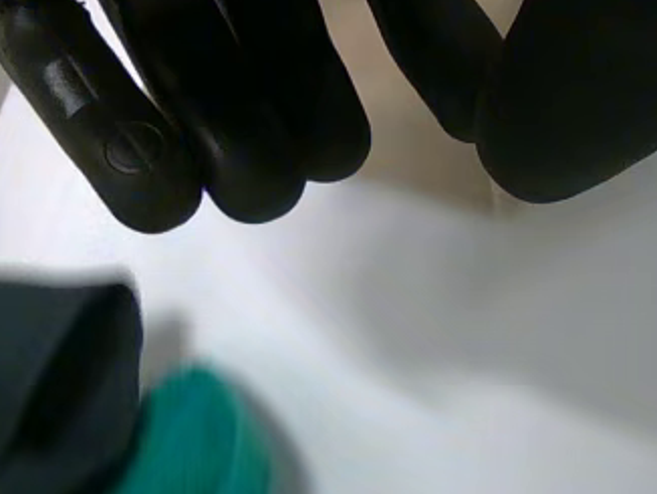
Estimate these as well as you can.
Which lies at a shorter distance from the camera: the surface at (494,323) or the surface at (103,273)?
surface at (494,323)
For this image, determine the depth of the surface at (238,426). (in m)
0.200
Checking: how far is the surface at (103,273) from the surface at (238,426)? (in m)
0.147
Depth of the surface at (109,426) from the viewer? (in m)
0.227
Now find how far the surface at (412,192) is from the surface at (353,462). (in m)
0.072
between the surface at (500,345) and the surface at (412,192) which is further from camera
surface at (412,192)
